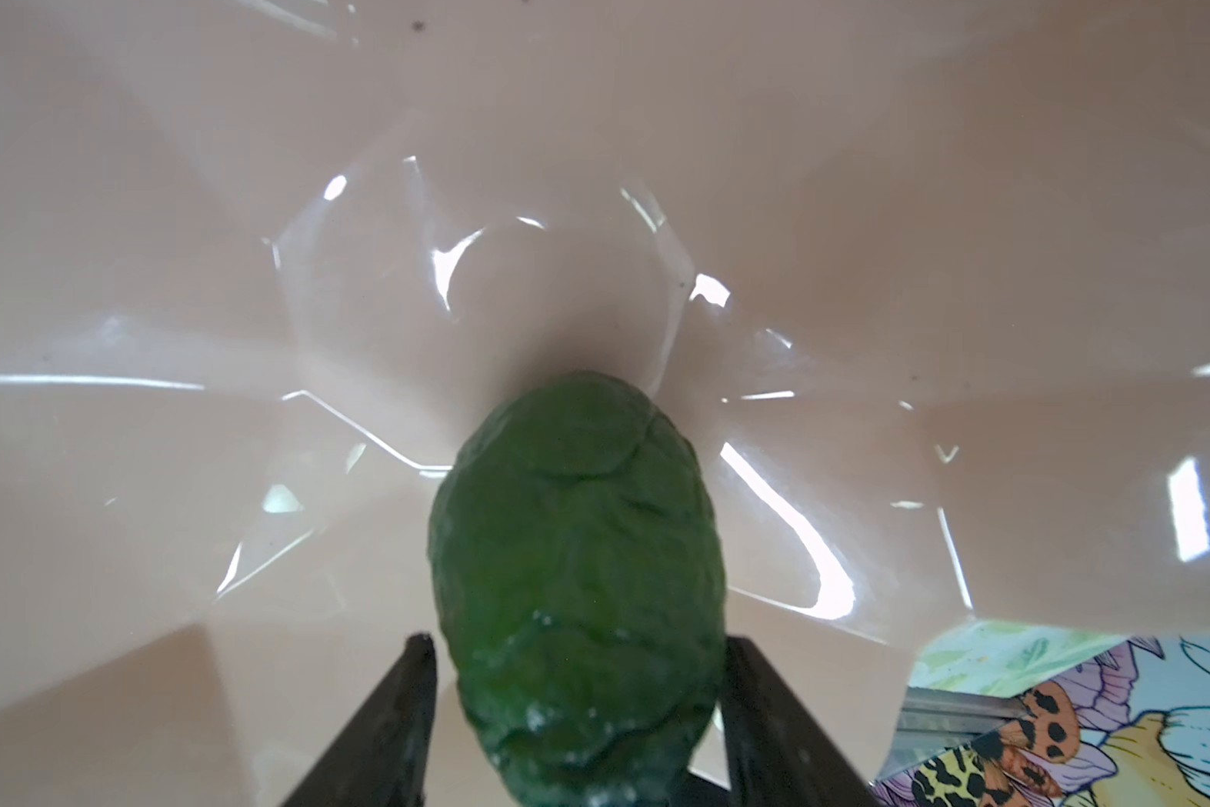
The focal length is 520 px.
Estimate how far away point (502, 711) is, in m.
0.075
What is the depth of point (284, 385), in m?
0.102
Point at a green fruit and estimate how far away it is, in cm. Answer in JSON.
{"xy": [576, 664], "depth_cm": 7.4}
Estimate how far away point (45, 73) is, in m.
0.064
